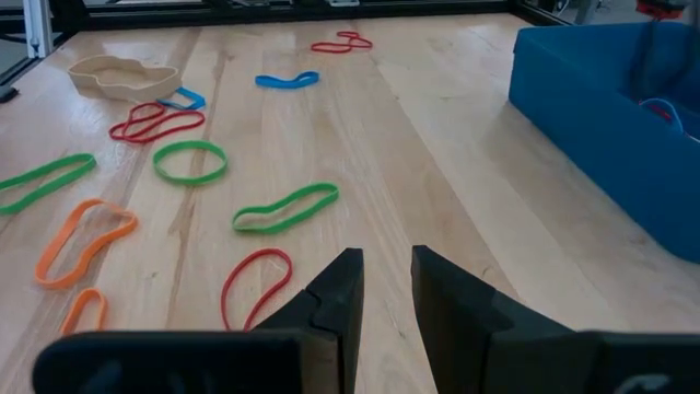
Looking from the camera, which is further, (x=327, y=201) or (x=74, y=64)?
(x=74, y=64)

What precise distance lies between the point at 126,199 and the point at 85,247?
0.151 feet

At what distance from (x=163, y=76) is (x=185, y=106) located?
0.080 meters

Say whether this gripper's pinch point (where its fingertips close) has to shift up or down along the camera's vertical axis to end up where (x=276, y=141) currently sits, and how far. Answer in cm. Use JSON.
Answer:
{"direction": "up", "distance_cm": 6.9}

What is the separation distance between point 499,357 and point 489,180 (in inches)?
9.71

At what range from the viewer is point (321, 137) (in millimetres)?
322

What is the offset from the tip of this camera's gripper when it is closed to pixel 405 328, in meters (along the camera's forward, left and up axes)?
(0.080, -0.018, -0.051)

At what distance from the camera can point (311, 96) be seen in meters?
0.381

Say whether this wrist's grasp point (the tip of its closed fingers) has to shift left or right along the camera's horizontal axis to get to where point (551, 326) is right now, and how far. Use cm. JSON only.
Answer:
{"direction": "right", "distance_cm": 2.3}

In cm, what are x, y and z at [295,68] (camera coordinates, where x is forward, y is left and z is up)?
(43.9, 6.9, 16.2)

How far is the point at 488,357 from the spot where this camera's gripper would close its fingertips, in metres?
0.054

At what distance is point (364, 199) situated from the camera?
0.262m

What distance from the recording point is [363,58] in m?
0.468

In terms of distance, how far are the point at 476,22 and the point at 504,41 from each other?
0.094 metres

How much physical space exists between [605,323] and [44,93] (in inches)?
21.34

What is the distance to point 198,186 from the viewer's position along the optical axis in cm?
26.9

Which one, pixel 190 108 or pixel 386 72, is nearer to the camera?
pixel 190 108

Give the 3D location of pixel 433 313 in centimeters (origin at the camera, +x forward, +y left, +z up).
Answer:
(8.3, -1.9, -2.7)

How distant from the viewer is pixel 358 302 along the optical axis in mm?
87

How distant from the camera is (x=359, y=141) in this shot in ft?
1.045

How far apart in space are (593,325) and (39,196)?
373 mm

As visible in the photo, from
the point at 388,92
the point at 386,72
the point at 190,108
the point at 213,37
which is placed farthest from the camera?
the point at 213,37

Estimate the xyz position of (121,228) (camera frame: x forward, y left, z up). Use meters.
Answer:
(0.230, 0.150, -0.019)

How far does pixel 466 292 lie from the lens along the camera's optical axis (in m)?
0.073

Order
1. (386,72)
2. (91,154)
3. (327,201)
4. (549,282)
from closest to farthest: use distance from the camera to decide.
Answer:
(549,282), (327,201), (91,154), (386,72)

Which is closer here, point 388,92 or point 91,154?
point 91,154

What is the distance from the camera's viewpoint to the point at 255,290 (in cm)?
20.4
